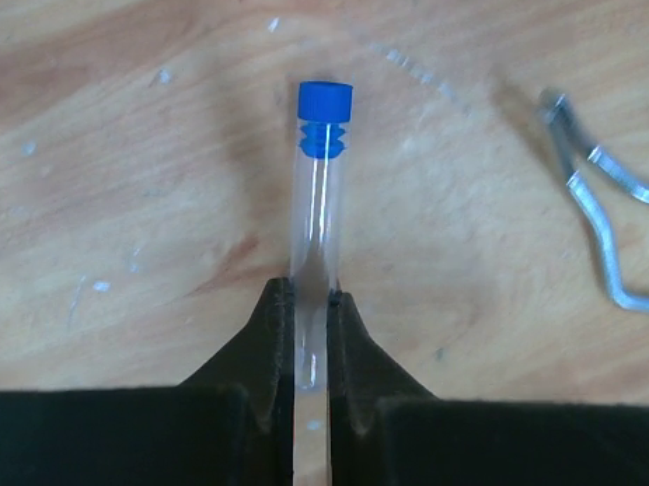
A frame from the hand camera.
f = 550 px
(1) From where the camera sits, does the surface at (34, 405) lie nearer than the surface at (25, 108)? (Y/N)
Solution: Y.
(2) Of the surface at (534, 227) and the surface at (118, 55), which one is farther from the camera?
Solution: surface at (534, 227)
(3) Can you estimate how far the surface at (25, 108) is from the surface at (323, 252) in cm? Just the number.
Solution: 8.3
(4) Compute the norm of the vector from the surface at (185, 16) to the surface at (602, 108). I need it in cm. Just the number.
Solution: 10.9
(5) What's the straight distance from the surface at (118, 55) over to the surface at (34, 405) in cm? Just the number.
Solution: 11.6
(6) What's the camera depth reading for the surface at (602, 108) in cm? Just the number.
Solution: 14.4
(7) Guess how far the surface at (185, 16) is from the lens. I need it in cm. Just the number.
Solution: 12.9
